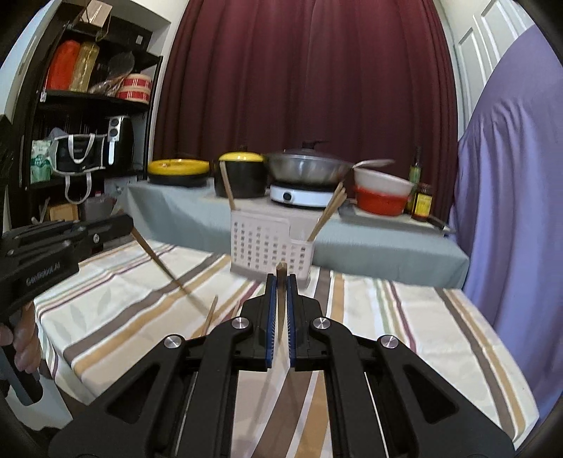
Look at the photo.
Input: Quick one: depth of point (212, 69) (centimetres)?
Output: 102.0 cm
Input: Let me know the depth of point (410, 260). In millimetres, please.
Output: 518 mm
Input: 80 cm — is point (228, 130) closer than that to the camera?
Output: No
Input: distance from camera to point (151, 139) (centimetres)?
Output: 106.0 cm
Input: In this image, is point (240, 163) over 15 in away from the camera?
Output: Yes
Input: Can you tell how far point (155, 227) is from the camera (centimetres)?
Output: 75.3 cm
